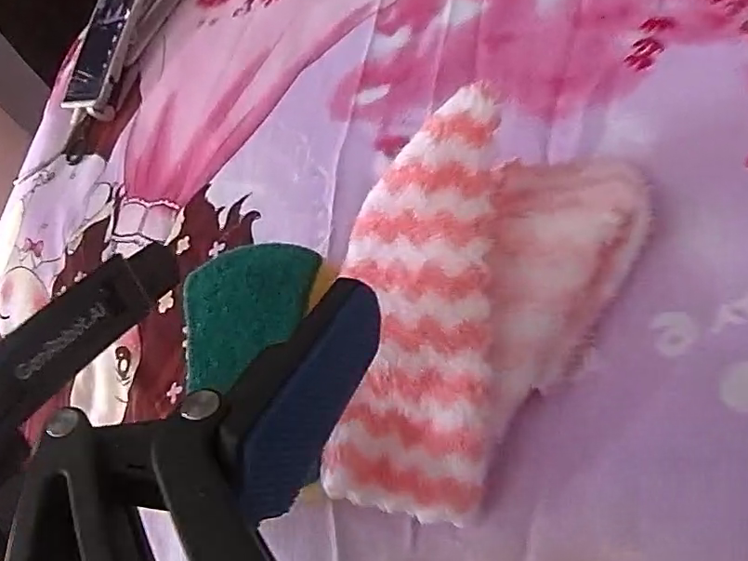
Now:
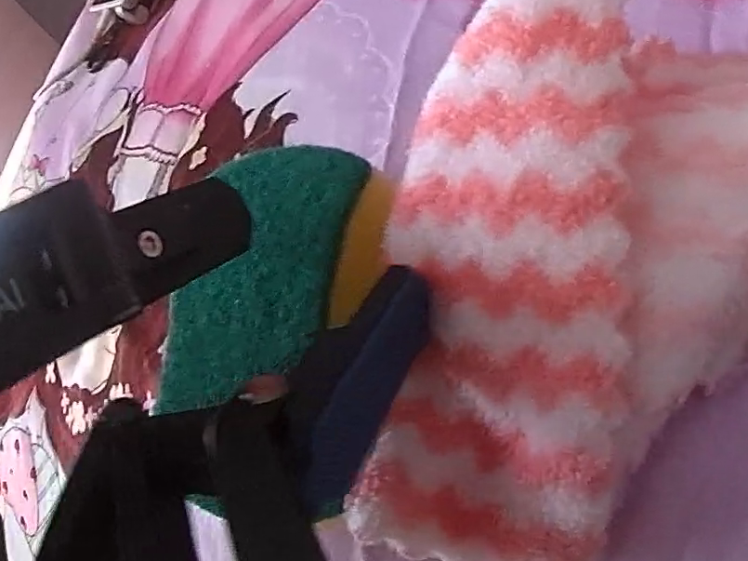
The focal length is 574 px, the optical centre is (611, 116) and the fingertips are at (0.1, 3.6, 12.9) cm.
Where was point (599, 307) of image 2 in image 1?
[473, 346]
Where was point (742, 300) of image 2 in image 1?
[558, 336]
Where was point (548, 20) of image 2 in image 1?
[444, 168]
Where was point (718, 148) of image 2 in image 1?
[539, 241]
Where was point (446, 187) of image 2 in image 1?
[377, 268]
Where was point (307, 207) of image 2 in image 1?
[282, 286]
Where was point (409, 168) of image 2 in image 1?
[349, 255]
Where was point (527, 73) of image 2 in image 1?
[430, 201]
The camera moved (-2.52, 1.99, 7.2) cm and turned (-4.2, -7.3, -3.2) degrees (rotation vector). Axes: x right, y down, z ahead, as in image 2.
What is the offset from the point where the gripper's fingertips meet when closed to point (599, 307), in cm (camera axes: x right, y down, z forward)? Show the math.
Match in image 1: (473, 346)
Lens distortion: too large to triangulate
Depth by eye ≈ 9.7 cm
Right of the camera ≈ -0.2 cm
Down from the camera ≈ 3.4 cm
Offset = (right, down, depth) − fingertips = (-0.2, 3.4, 9.7) − (0.1, 3.6, 12.9) = (-0.3, -0.2, -3.2) cm
Would the fingertips close on that exact spot? maybe
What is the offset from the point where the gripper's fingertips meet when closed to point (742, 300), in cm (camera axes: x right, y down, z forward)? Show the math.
Match in image 1: (558, 336)
Lens distortion: too large to triangulate
Depth by eye ≈ 11.0 cm
Right of the camera ≈ 2.7 cm
Down from the camera ≈ 3.7 cm
Offset = (right, down, depth) − fingertips = (2.7, 3.7, 11.0) − (0.1, 3.6, 12.9) = (2.6, 0.1, -1.9) cm
Would the fingertips close on that exact spot? maybe
